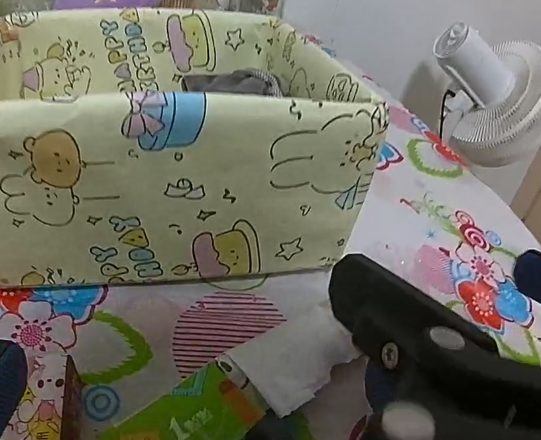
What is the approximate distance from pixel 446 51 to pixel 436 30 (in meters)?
0.15

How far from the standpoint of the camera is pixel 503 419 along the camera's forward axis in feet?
0.18

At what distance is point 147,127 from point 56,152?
0.106 ft

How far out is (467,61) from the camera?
2.105 ft

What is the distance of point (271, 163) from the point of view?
15.8 cm

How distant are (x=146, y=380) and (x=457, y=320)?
0.416 ft

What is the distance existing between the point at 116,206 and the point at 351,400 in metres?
0.13

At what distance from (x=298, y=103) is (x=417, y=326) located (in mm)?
95

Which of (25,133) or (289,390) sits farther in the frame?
(289,390)

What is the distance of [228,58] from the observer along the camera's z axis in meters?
0.27

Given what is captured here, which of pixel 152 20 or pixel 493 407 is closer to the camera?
pixel 493 407

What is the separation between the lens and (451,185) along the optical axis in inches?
13.15

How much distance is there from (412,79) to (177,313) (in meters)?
0.82

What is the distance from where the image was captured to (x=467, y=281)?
9.53 inches

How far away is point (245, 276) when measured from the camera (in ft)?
0.69

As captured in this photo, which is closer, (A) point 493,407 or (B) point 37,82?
(A) point 493,407

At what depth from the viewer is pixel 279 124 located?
0.15 metres

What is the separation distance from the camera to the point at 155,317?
17.8cm

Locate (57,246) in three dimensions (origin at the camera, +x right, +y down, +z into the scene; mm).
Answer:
(-87, 11, 153)

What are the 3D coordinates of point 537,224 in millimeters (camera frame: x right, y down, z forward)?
(869, 10, 1128)

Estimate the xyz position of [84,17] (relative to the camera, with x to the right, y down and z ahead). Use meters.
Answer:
(-0.112, -0.131, 0.220)

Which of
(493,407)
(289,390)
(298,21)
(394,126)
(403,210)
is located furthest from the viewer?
(298,21)

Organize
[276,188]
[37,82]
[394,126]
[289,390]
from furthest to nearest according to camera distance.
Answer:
[394,126] → [37,82] → [276,188] → [289,390]
